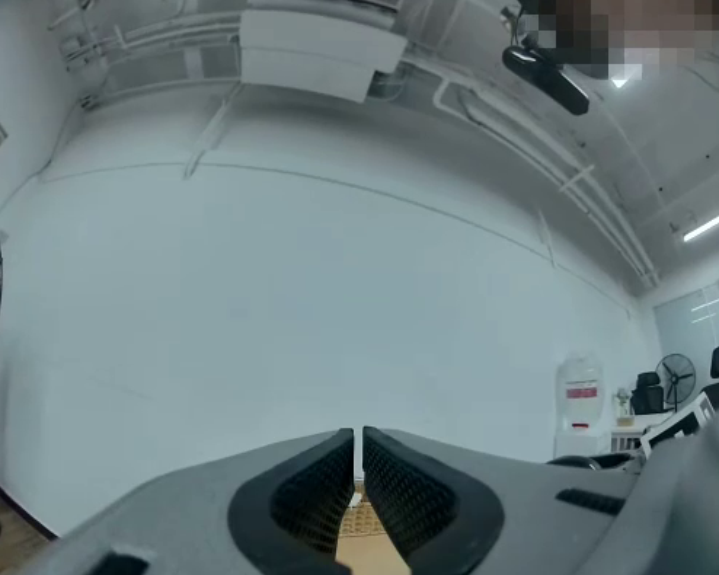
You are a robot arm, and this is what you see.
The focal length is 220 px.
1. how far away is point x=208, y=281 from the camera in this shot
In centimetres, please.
74.3 centimetres
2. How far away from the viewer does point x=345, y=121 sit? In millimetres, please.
1475 millimetres
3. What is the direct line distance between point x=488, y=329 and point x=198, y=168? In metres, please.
1.716 metres
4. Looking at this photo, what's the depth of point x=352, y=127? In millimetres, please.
1459 millimetres
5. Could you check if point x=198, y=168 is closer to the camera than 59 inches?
yes
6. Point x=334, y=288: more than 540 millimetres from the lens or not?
yes
